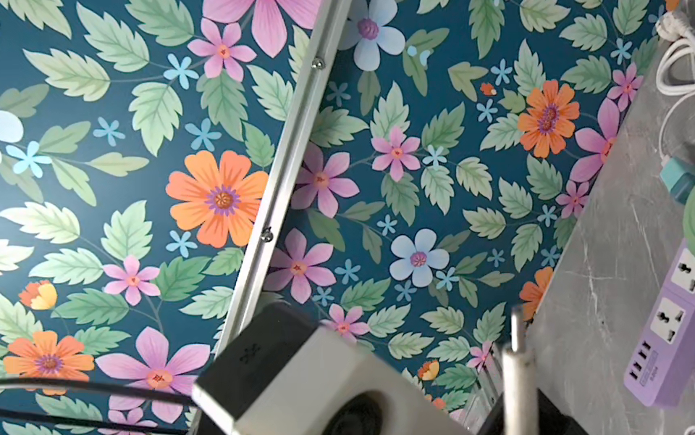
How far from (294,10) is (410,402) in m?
0.565

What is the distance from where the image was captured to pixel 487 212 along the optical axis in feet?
2.329

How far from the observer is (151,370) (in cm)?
79.2

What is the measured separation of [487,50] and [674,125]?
0.257 m

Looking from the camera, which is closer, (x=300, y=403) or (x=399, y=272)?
(x=300, y=403)

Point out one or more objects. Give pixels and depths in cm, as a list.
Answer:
- purple strip (671, 330): 38.4 cm

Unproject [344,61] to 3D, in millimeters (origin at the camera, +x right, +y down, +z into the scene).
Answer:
(5, -177, 637)

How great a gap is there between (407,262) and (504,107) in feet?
0.833

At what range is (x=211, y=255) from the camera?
0.731 meters

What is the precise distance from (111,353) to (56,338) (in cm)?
6.1

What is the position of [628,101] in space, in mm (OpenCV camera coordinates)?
(410, -165, 647)

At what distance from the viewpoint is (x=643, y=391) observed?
398 mm

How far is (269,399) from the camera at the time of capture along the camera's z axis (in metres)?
0.133

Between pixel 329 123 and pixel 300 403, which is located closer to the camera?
pixel 300 403

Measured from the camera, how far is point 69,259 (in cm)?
73.2

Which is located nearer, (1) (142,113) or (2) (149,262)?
(1) (142,113)

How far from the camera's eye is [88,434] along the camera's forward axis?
0.826 m

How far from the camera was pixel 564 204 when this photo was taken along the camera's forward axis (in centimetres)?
70.4
